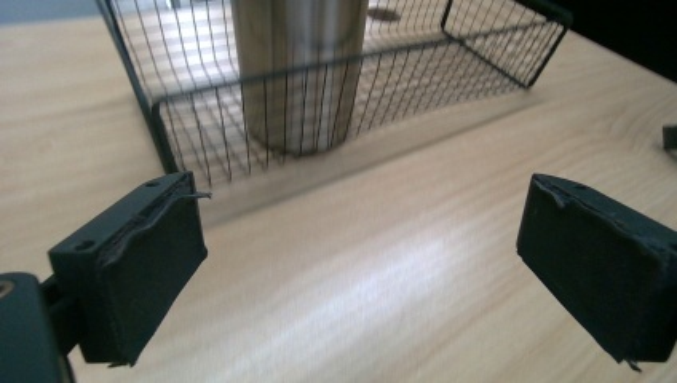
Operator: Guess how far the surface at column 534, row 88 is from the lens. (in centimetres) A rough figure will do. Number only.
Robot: 35
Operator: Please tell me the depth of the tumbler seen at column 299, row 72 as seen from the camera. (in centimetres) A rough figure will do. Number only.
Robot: 20
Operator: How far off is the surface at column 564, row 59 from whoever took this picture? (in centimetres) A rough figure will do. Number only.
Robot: 40
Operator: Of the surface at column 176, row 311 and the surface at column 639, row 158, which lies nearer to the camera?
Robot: surface at column 176, row 311
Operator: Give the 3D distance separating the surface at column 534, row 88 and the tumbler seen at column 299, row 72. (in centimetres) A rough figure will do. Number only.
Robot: 27
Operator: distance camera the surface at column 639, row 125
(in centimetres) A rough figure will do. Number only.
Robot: 33
